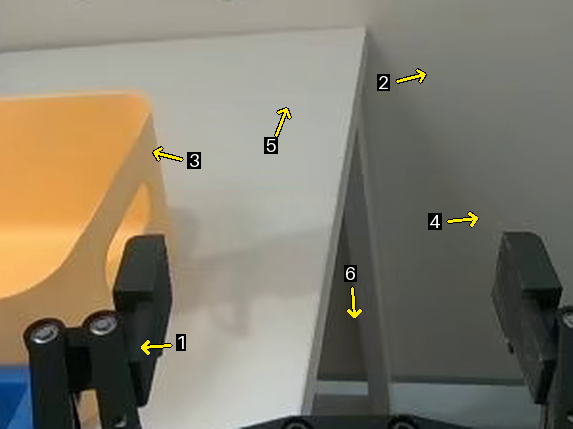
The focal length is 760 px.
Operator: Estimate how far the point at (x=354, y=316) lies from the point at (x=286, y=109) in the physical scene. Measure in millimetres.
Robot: approximately 468 mm
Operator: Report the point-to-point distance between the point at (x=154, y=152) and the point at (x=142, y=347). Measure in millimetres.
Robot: approximately 331 mm
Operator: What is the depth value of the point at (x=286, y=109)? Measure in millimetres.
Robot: approximately 729 mm
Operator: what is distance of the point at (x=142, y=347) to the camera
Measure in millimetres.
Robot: approximately 158 mm
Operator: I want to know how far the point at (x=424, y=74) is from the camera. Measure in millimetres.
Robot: approximately 860 mm
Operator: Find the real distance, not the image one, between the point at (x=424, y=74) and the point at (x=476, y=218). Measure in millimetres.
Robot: approximately 226 mm
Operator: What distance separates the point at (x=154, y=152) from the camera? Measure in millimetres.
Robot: approximately 478 mm
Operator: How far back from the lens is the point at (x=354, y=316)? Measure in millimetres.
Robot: approximately 1112 mm
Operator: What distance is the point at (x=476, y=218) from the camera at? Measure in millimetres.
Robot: approximately 981 mm
